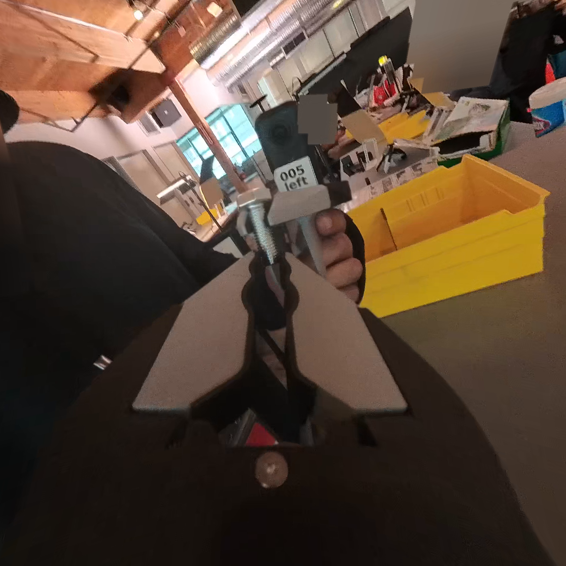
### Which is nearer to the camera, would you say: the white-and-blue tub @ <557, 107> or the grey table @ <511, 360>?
The grey table is in front.

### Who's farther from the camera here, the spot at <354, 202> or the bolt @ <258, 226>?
The farther one is the spot at <354, 202>.

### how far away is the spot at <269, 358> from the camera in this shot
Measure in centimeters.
I'd say 161 centimeters.

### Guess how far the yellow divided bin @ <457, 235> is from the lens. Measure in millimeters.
Somewhere near 316 millimeters.

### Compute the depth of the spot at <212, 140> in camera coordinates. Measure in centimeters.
484 centimeters.

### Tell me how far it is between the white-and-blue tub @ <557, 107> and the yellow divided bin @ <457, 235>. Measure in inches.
I get 27 inches.

